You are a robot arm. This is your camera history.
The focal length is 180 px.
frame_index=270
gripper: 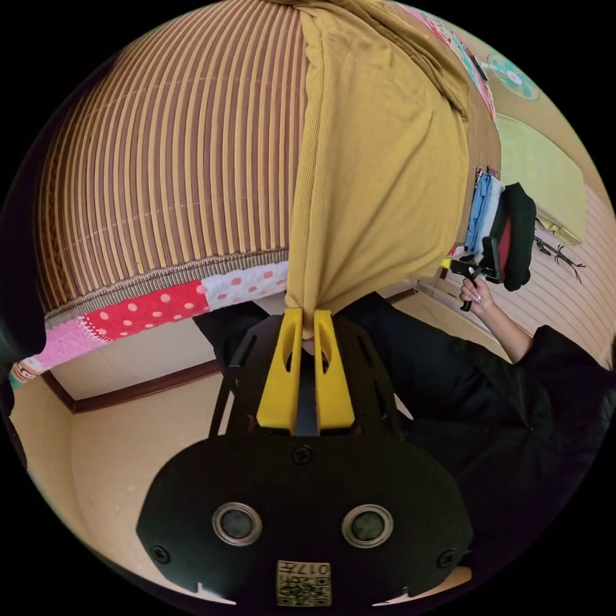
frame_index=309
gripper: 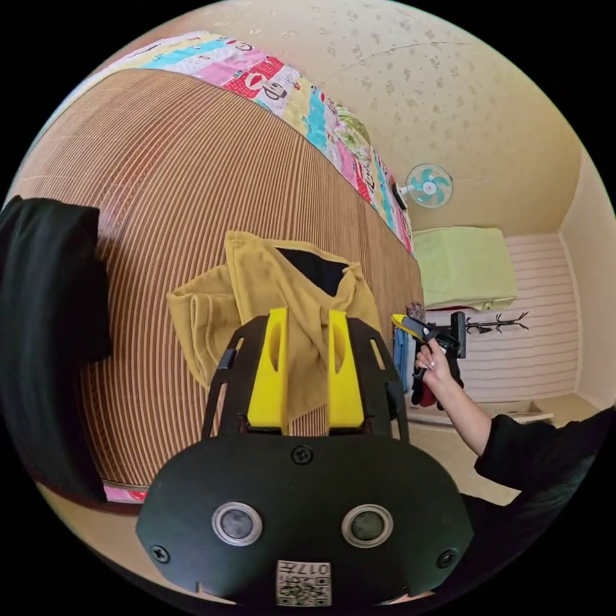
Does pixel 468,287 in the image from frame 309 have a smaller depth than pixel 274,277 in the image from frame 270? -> No.
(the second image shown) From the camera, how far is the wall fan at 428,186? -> 35.2 in.
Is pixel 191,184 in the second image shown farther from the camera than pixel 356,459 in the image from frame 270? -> Yes.
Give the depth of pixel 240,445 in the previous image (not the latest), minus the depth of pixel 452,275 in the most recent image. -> -59.1 in.
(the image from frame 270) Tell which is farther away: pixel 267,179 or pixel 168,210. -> Pixel 267,179.
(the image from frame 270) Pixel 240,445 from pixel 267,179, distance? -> 8.0 in.
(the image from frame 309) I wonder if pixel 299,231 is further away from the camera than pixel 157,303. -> Yes.
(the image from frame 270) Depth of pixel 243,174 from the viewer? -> 5.2 in.
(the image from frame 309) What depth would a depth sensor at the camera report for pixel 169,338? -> 6.8 in.
